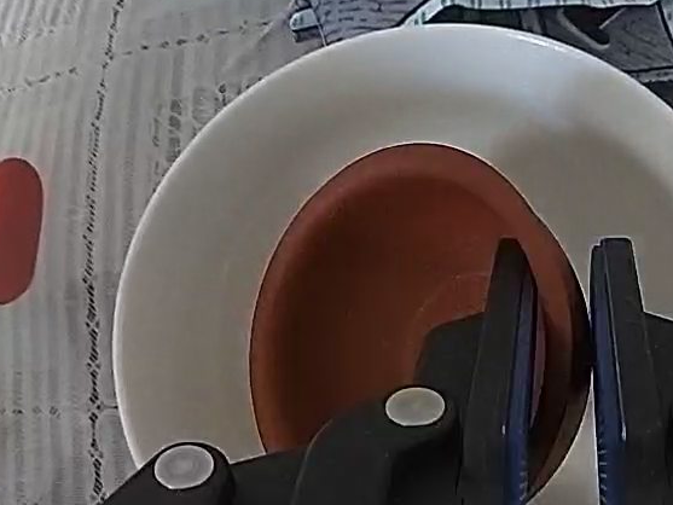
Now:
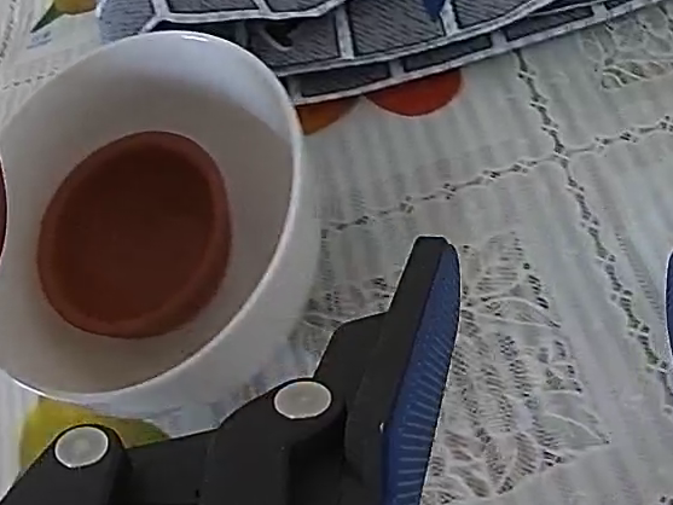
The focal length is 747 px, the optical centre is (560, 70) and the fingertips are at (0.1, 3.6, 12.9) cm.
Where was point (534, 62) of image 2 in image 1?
out of view
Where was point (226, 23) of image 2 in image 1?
[540, 10]
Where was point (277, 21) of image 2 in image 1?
[598, 8]
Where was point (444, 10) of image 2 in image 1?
out of view
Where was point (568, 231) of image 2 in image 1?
out of view
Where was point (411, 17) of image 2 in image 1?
out of view
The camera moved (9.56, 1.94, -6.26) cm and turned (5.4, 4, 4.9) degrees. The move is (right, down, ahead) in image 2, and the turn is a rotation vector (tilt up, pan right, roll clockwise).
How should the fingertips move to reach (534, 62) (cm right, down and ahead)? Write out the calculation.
Match in image 1: out of view, so can't triangulate
Estimated depth ≈ 27.3 cm
Right of the camera = (x − centre x) × depth / focal length = (534 − 560) × 27.3 / 747 = -1.0 cm
Down from the camera = (y − centre y) × depth / focal length = (62 − 70) × 27.3 / 747 = -0.3 cm
Offset = (right, down, depth) − fingertips = (-1.0, -0.3, 27.3) − (0.1, 3.6, 12.9) = (-1.1, -3.9, 14.4) cm
Between the fingers? no
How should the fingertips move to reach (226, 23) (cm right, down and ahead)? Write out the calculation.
Match in image 1: (540, 10)
Lens distortion: too large to triangulate
Estimated depth ≈ 25.7 cm
Right of the camera ≈ -12.4 cm
Down from the camera ≈ -1.7 cm
Offset = (right, down, depth) − fingertips = (-12.4, -1.7, 25.7) − (0.1, 3.6, 12.9) = (-12.5, -5.3, 12.8) cm
Between the fingers? no
